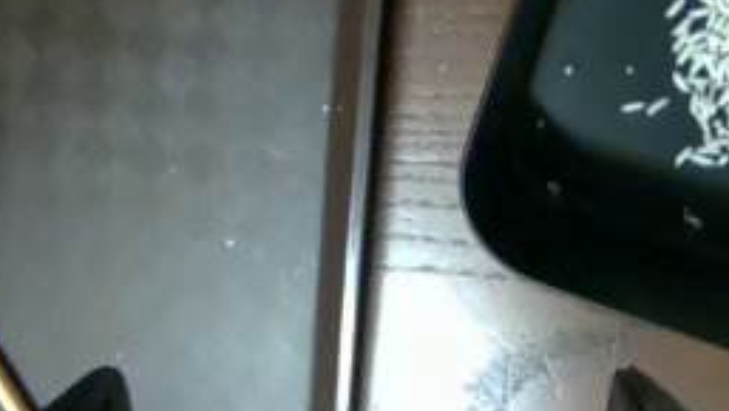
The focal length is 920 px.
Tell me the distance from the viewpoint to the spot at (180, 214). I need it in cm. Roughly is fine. 28 centimetres
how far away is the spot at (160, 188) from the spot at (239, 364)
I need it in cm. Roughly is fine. 6 centimetres
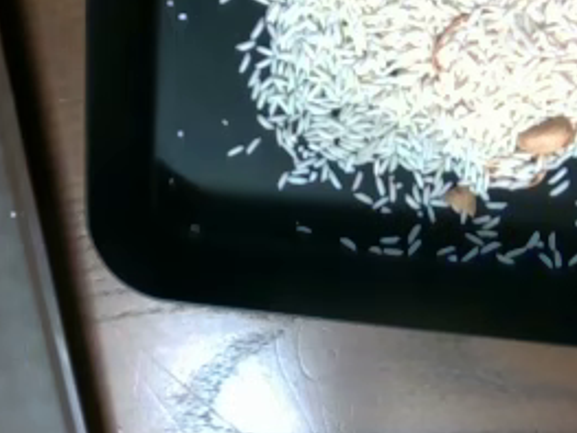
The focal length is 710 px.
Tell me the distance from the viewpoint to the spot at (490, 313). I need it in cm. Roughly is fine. 24 centimetres
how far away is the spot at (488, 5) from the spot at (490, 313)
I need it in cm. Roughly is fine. 10 centimetres
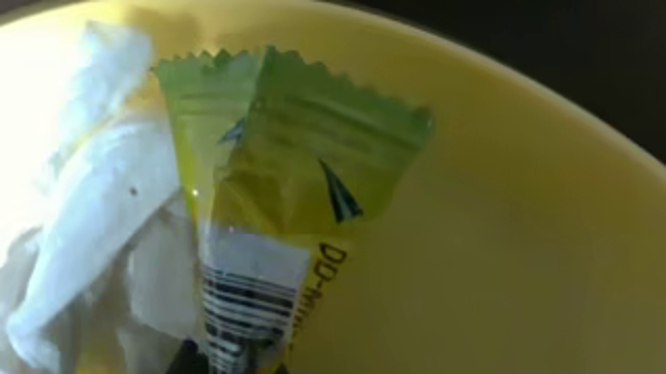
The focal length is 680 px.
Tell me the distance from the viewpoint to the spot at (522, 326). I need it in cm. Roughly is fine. 10 centimetres
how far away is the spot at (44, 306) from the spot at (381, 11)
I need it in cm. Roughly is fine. 7 centimetres
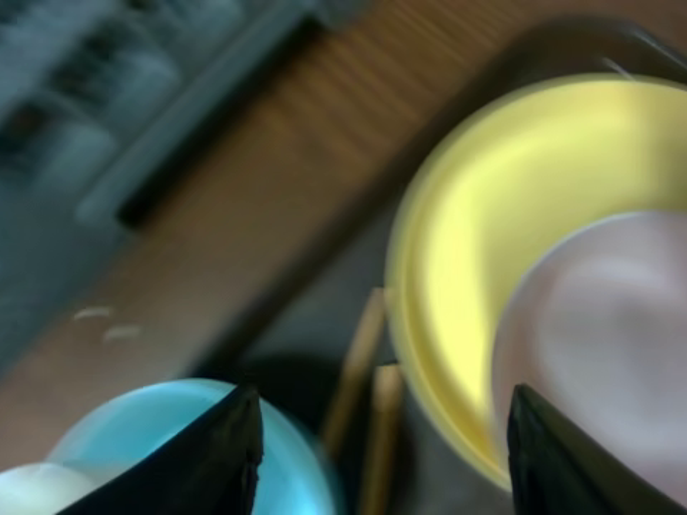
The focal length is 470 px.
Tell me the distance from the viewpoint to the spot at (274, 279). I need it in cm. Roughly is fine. 23 centimetres
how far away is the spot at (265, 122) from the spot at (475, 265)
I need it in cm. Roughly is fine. 14 centimetres
